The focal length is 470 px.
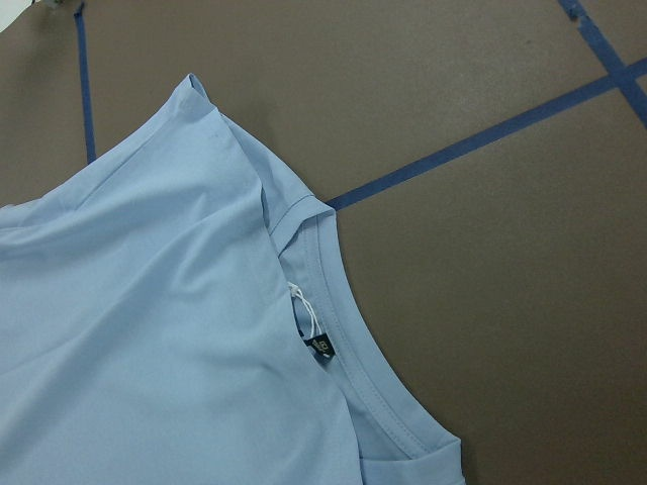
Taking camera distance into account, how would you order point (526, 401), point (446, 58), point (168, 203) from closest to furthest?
point (526, 401) < point (446, 58) < point (168, 203)

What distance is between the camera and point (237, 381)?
1.015ft

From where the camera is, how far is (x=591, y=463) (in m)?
0.228

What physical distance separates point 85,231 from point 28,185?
11.0 centimetres

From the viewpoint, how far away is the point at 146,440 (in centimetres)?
32.1

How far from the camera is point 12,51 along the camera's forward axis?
542mm

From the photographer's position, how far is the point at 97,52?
480 millimetres

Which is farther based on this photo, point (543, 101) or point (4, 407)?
point (4, 407)

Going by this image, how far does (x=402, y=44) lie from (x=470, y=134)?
0.306ft

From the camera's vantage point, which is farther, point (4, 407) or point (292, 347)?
point (4, 407)

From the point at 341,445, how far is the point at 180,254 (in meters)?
0.180

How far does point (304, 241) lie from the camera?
12.68 inches

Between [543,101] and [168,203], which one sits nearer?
[543,101]

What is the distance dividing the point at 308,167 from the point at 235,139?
0.208 ft

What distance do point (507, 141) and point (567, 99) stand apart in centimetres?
4.3

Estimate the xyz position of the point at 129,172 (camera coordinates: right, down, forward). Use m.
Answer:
(-0.163, -0.058, 0.392)

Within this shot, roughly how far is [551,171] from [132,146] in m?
0.320

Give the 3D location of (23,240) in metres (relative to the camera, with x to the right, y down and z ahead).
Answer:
(-0.264, 0.000, 0.409)

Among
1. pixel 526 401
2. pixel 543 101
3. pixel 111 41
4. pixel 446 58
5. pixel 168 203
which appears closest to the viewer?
pixel 526 401

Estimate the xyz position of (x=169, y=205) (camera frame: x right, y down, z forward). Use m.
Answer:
(-0.122, -0.028, 0.366)

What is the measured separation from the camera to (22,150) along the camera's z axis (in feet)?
1.565

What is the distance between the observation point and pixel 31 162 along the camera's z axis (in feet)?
1.529

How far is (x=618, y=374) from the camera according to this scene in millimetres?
235
